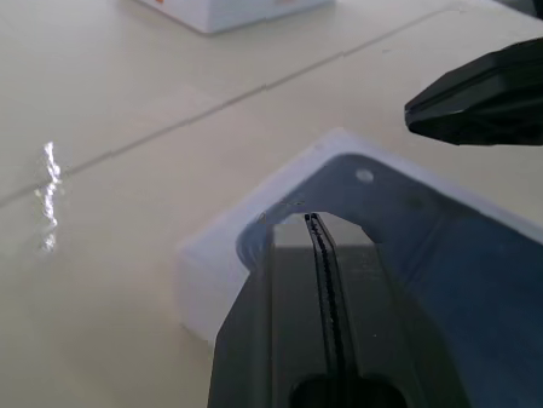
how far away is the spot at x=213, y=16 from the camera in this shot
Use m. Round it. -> Approximately 0.31 m
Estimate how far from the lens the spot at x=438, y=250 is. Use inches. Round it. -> Approximately 6 in
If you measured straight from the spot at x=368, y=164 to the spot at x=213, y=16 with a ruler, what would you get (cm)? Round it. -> Approximately 19 cm
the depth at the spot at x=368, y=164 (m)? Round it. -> Approximately 0.18 m
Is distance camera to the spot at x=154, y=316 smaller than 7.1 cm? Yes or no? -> No
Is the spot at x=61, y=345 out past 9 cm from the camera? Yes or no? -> Yes
